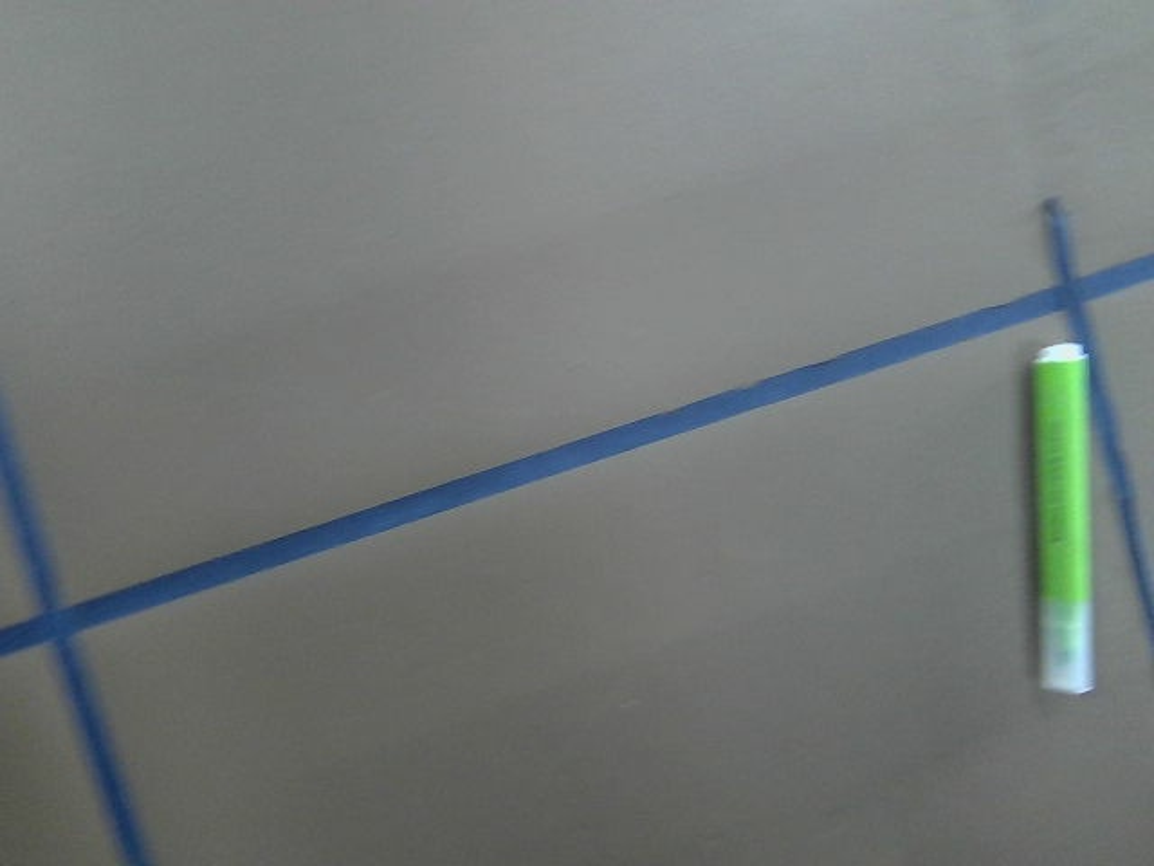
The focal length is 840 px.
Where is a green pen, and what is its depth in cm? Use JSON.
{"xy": [1062, 520], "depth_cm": 33.2}
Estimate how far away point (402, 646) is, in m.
0.32
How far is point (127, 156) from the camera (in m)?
0.30
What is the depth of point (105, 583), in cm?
30.8
